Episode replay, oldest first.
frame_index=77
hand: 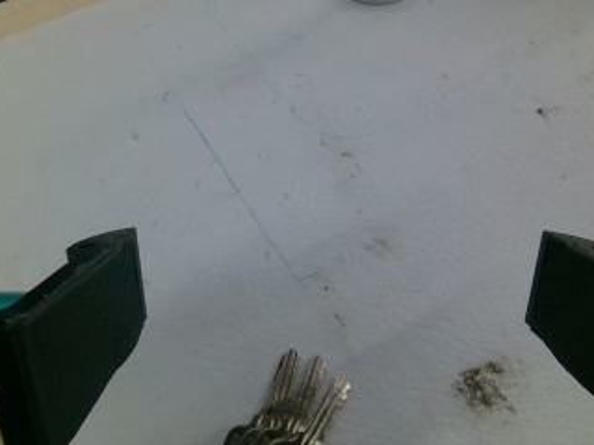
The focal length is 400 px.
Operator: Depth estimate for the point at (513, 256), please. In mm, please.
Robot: ~189 mm
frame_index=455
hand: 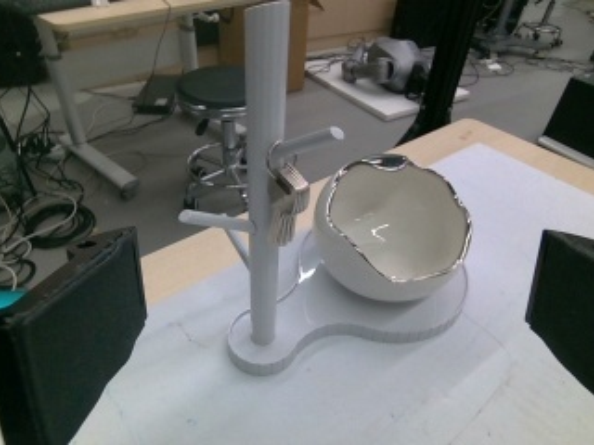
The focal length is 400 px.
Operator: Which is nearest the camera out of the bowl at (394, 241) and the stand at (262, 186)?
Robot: the stand
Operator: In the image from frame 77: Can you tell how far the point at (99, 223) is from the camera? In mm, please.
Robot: ~206 mm
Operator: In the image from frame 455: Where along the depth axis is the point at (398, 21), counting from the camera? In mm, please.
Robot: ~2992 mm
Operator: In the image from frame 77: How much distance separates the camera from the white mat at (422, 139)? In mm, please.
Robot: ~223 mm
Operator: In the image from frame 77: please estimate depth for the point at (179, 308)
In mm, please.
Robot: ~183 mm
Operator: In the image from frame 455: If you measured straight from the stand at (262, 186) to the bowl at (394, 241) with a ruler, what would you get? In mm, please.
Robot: ~212 mm
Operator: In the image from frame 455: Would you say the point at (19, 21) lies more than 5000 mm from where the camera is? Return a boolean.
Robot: false
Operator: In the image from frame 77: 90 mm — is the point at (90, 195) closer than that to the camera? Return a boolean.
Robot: false
